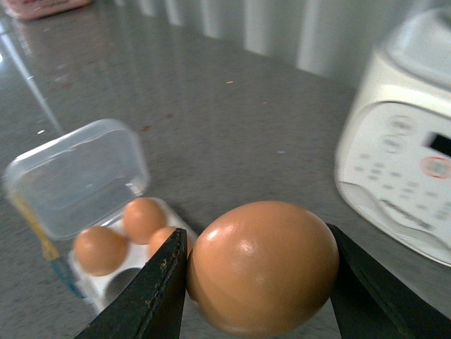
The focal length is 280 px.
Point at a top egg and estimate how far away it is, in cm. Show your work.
Position in the image: (144, 217)
Endpoints: (127, 234), (157, 203)
Apparent size = √((157 − 127)² + (234 − 203)²) = 43 px
Real size ≈ 4.0 cm
Depth = focal length × real size / apparent size = 280 × 4.0 / 43 = 26.0 cm
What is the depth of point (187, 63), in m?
0.636
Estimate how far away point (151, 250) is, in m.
0.243
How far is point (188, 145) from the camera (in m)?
0.427
